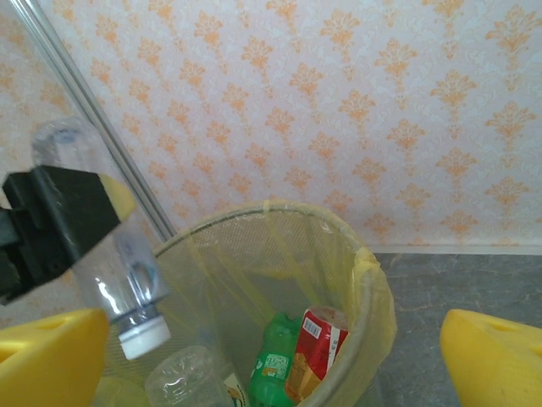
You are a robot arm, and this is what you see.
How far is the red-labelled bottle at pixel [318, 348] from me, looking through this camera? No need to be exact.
approximately 0.33 meters

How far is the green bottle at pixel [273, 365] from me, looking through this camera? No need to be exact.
approximately 0.39 meters

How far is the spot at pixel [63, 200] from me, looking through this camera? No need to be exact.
approximately 0.19 meters

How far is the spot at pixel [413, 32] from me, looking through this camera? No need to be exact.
approximately 0.46 meters

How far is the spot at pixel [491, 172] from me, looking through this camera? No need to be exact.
approximately 0.53 meters

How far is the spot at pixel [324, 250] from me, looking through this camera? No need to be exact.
approximately 0.35 meters

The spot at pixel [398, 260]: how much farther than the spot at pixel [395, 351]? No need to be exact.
approximately 0.14 meters

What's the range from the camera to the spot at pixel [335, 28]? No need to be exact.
approximately 0.49 meters

